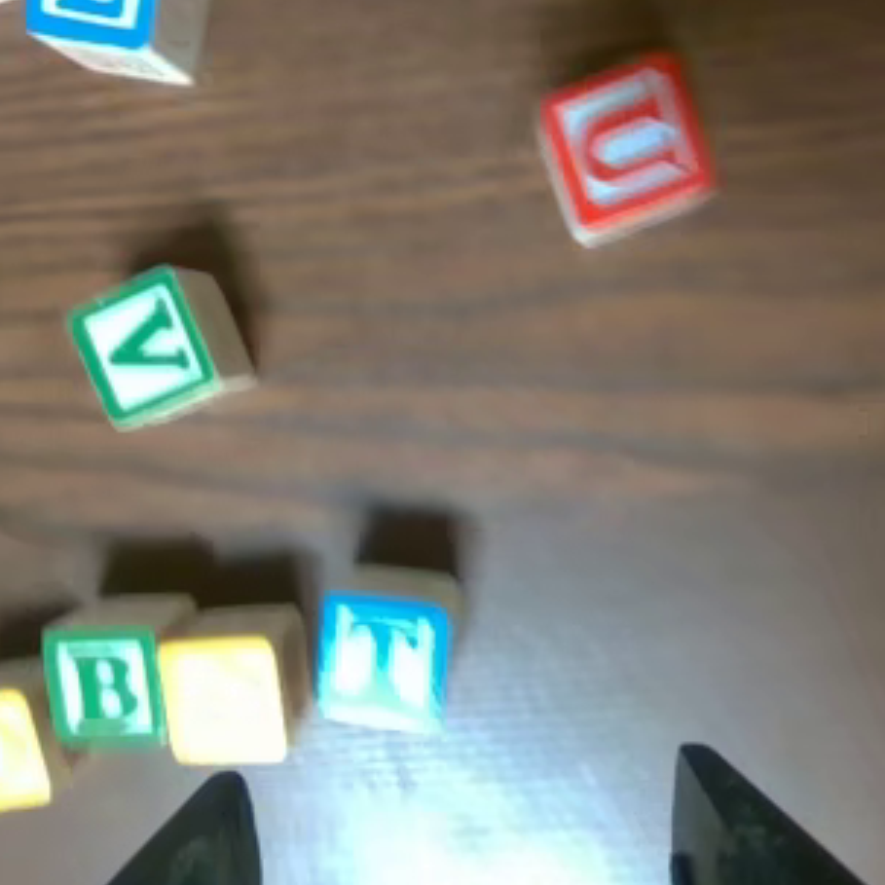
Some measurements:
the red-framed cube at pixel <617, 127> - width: 3 cm
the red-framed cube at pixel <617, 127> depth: 20 cm
